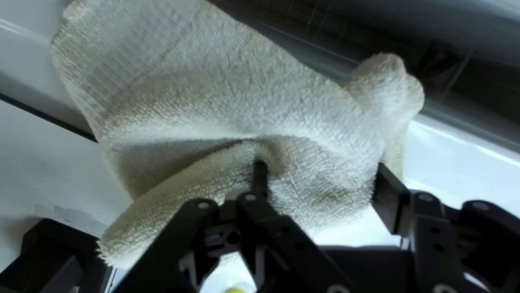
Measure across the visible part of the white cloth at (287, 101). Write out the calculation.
Real span ≈ 16.5 cm
Edge pixels: (95, 134), (416, 80)
Apparent span = √((416 − 95)² + (134 − 80)²) = 326 px
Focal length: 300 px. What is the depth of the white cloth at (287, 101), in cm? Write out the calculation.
Depth = focal length × real span ÷ apparent span = 300 × 16.5 ÷ 326 = 15.2 cm
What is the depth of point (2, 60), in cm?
17.4
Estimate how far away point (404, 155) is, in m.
0.171
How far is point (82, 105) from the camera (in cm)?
15.7
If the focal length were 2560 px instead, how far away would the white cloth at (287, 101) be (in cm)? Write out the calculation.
Depth = focal length × real span ÷ apparent span = 2560 × 16.5 ÷ 326 = 129.6 cm
